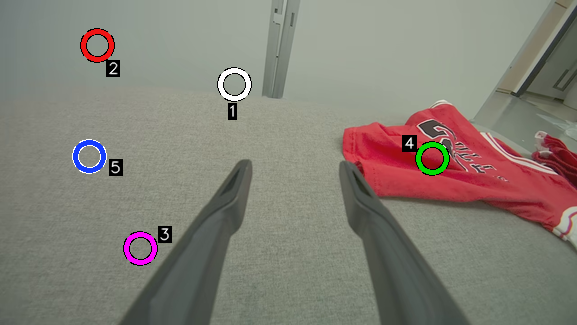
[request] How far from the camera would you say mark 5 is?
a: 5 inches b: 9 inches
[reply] b: 9 inches
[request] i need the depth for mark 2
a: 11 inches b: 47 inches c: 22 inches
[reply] c: 22 inches
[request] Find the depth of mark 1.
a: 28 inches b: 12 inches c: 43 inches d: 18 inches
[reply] a: 28 inches
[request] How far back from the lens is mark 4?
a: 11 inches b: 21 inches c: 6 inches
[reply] a: 11 inches
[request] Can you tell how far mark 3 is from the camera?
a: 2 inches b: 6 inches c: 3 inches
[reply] b: 6 inches
